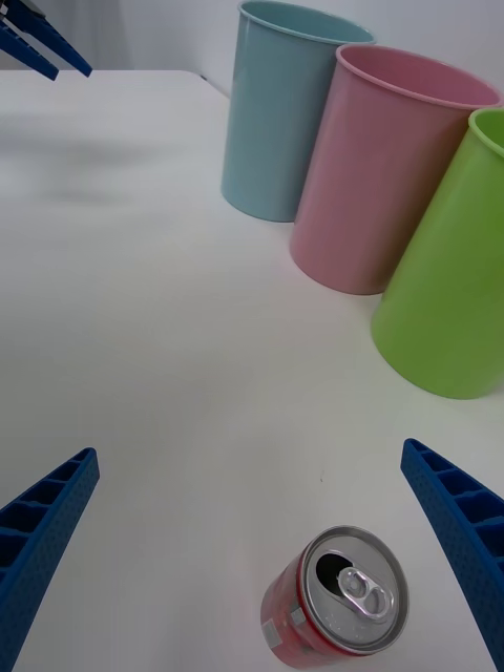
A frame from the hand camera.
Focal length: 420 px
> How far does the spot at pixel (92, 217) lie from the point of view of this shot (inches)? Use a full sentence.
In this image, the depth of the spot at pixel (92, 217) is roughly 20.3 in.
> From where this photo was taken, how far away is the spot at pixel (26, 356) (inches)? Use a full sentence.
The range from the camera to the spot at pixel (26, 356) is 14.3 in.
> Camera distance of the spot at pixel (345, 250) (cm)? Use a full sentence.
From the viewpoint of this photo, the spot at pixel (345, 250) is 46.2 cm away.
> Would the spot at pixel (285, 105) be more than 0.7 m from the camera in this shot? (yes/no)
No
